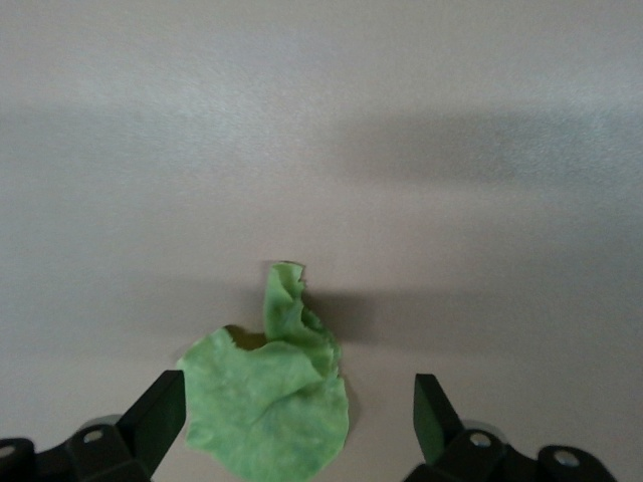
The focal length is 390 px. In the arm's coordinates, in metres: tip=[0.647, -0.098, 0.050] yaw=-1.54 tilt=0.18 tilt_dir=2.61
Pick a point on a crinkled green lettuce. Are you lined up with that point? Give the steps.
Crinkled green lettuce: at (268, 404)
Where the gripper would land: (313, 342)
Error right in the picture ~ -0.025 m
Error up in the picture ~ -0.039 m
Picture right, in the arm's axes = (cos(yaw), sin(yaw)) = (cos(-1.54), sin(-1.54)) = (0.031, -1.000)
Picture up, in the arm's axes = (-sin(yaw), cos(yaw)) = (1.000, 0.031)
Move = error right * picture right + error up * picture up = -0.025 * (0.031, -1.000) + (-0.039) * (1.000, 0.031) = (-0.040, 0.024) m
New position = tip + move = (0.647, -0.098) + (-0.040, 0.024) = (0.607, -0.074) m
Length of the move = sqrt((-0.040)**2 + 0.024**2) = 0.047 m
Lined up (within 0.02 m)? 0.047 >= 0.02, so no
